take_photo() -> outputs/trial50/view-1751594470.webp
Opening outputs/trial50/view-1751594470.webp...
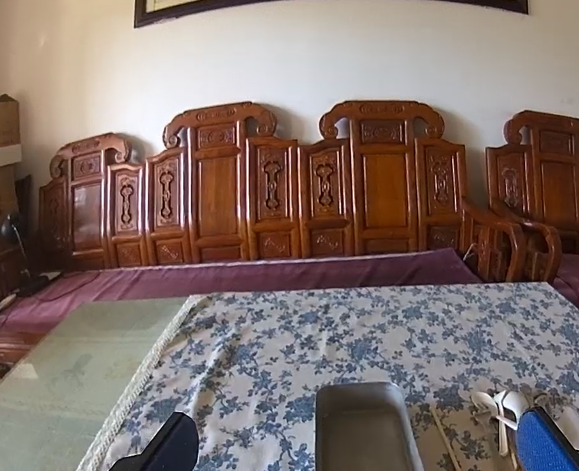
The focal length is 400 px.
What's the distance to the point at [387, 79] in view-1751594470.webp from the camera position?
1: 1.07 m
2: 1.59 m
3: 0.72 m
2
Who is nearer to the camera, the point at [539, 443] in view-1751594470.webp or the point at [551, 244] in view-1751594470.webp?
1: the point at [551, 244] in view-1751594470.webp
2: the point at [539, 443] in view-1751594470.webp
2
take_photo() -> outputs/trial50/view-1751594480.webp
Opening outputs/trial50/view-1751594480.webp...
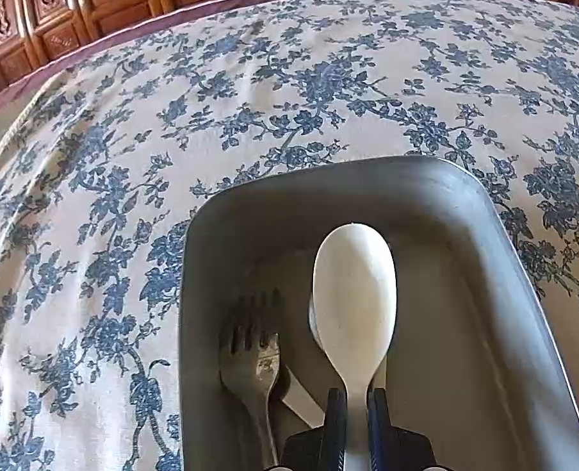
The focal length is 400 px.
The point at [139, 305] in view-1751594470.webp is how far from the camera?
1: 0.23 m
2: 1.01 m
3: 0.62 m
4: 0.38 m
2
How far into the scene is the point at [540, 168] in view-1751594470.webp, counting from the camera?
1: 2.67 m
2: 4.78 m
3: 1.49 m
3
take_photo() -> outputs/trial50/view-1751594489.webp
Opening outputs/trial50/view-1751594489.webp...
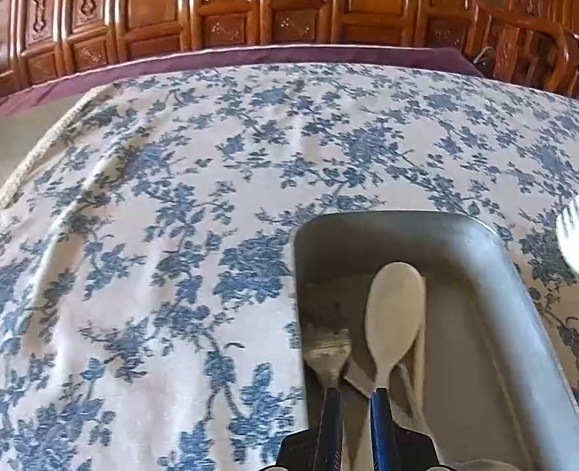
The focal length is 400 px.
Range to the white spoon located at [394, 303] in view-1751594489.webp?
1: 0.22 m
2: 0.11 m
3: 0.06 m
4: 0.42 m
1
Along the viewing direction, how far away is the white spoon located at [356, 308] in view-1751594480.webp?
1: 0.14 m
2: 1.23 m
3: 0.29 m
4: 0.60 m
1
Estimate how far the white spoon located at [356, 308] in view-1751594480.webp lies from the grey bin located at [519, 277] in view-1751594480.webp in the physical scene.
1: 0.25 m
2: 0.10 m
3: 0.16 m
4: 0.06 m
4
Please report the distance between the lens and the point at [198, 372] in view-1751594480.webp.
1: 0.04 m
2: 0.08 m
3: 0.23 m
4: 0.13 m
4
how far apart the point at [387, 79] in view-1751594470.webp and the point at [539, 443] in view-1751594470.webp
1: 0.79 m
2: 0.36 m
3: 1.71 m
3
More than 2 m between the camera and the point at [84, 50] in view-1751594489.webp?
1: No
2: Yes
1
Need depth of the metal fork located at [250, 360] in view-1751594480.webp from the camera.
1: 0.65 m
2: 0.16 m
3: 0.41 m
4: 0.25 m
2
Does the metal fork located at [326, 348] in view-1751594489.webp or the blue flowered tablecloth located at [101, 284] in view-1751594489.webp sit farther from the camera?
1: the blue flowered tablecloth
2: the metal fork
1
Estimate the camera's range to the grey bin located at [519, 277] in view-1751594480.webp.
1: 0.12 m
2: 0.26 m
1
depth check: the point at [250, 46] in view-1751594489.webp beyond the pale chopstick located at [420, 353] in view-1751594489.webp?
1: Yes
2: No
1
